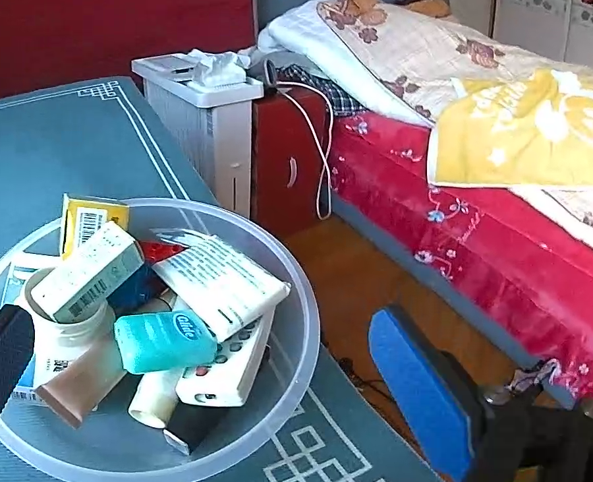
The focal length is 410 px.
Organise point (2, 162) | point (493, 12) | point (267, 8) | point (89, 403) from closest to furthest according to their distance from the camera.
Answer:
point (89, 403), point (2, 162), point (267, 8), point (493, 12)

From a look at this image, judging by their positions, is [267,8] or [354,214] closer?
[354,214]

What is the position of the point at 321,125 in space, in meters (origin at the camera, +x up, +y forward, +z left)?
(0.372, 1.294, -0.091)

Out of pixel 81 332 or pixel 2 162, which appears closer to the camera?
pixel 81 332

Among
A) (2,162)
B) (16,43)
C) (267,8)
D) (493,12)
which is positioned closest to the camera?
(2,162)

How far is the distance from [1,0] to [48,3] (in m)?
0.169

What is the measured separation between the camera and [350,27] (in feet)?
4.750

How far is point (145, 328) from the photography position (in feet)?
0.652

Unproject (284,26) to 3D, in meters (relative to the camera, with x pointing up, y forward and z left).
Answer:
(0.873, 1.511, 0.017)

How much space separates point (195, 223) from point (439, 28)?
1.519 meters

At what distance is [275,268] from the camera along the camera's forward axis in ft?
0.928

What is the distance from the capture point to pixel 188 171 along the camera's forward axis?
1.384 feet

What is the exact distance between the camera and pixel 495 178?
1074mm

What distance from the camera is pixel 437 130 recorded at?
1.188 meters

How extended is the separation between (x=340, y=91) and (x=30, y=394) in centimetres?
145.1

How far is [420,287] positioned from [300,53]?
0.979 metres

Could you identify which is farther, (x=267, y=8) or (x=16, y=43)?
(x=267, y=8)

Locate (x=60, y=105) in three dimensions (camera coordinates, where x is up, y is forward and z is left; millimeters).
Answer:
(209, 529, 362)

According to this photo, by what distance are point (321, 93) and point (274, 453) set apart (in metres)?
1.199

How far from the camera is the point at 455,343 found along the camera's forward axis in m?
1.164

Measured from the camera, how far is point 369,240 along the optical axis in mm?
1489

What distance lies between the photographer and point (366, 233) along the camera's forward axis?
149.0 cm

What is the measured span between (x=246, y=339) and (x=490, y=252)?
41.07 inches
